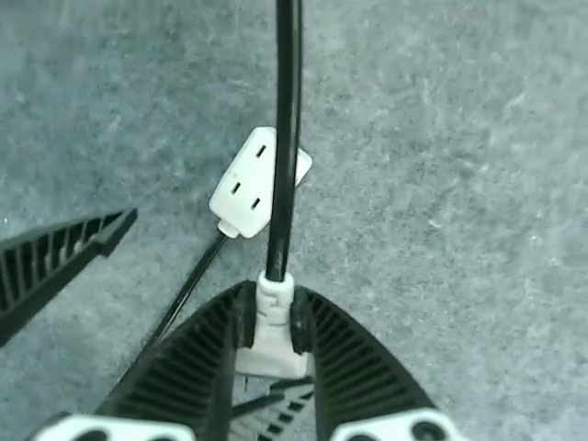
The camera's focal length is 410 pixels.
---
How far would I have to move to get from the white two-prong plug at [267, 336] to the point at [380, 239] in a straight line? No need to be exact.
0.10 m
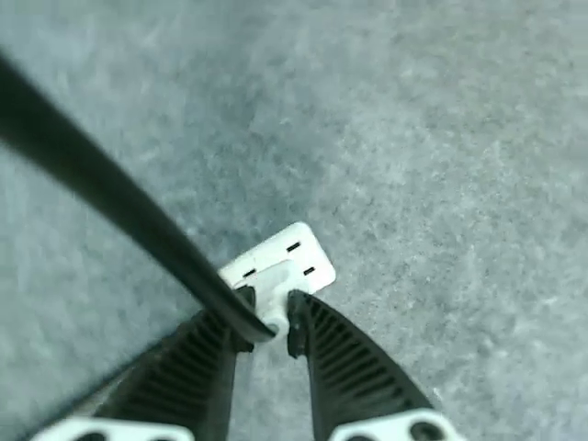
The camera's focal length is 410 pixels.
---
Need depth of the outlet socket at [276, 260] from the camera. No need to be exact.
0.17 m
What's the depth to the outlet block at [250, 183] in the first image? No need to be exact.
0.19 m
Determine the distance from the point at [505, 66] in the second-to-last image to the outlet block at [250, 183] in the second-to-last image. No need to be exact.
0.13 m
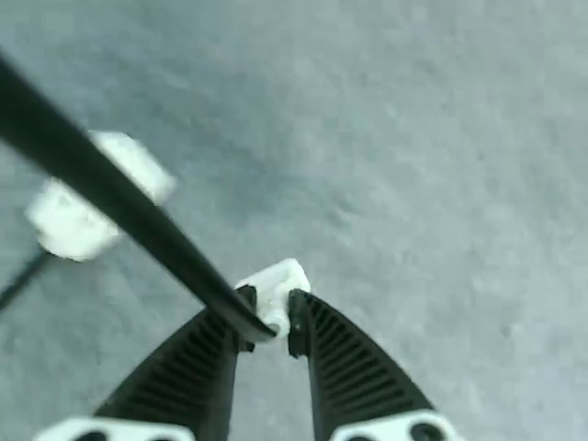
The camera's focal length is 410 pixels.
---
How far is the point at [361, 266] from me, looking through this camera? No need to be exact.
0.18 m
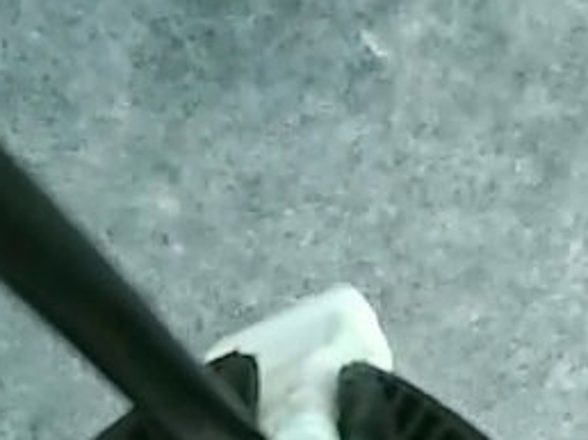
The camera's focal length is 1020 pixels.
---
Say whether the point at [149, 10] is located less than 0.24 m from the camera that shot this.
yes
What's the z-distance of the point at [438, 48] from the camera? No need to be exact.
0.18 m
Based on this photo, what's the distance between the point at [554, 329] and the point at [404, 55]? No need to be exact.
0.06 m
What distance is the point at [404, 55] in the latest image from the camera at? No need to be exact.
0.19 m
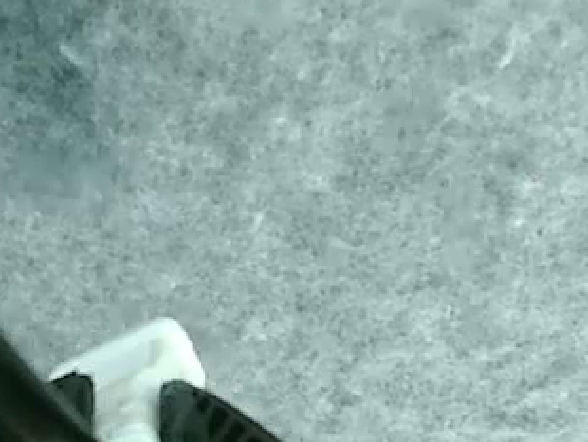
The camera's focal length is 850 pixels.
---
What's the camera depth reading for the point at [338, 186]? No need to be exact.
0.19 m
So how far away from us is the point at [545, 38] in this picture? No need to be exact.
0.19 m
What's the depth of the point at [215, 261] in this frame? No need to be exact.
0.19 m
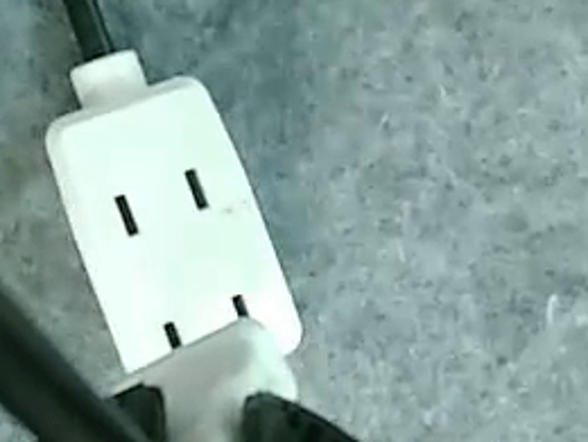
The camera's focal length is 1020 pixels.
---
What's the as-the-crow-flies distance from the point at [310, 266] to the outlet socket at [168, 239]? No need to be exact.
0.04 m
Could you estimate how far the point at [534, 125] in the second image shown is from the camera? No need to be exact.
0.21 m
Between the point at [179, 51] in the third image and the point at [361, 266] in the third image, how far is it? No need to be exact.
0.12 m
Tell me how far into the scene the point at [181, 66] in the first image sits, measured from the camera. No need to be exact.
0.21 m
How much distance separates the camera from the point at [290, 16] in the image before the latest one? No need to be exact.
0.18 m
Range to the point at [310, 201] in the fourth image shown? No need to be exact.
0.19 m
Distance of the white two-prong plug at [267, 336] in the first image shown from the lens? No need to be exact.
0.13 m
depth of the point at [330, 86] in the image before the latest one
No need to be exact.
0.19 m
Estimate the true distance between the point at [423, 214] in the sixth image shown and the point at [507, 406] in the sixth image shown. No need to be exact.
0.04 m
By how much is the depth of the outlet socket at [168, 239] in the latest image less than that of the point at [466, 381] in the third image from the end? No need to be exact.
0.03 m
